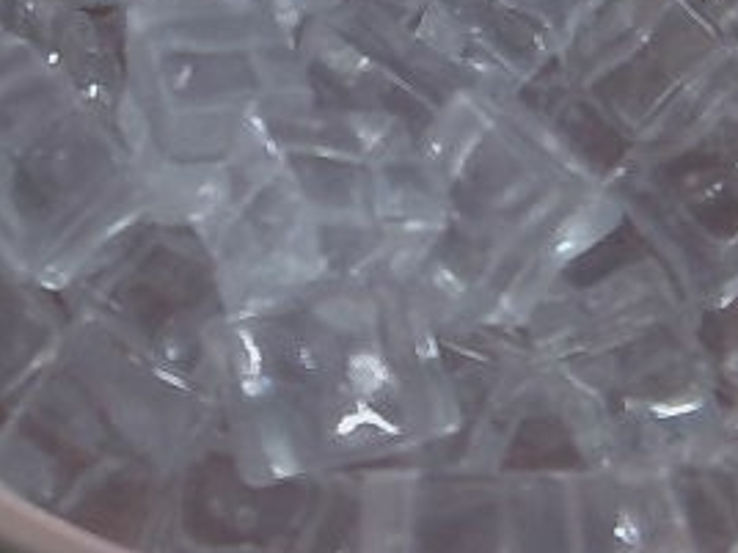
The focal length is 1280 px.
- which is deeper the surface at (x=59, y=37) or the surface at (x=48, y=334)
= surface at (x=59, y=37)
- From this vantage point, how far off is the surface at (x=249, y=221) in cm? Roughly is fine. Just the number.
= 17
- I want to know how far the surface at (x=373, y=485) is from the camera. Use cm. Roughly is fine. Just the number.
= 15
- Tell me the distance between the camera and the surface at (x=334, y=383). Use cm. Roughly is fine. Just the number.
= 16
- What's the distance between the surface at (x=466, y=119) and the surface at (x=334, y=383) in cm? Roughly is fine. Just the number.
= 5
- If you measured from the camera, would the surface at (x=466, y=119) or the surface at (x=279, y=405) be closer?
= surface at (x=279, y=405)
- Between the surface at (x=48, y=334) and the surface at (x=373, y=485), what's the distance in cm? Roughly is fine. Just the number.
= 4
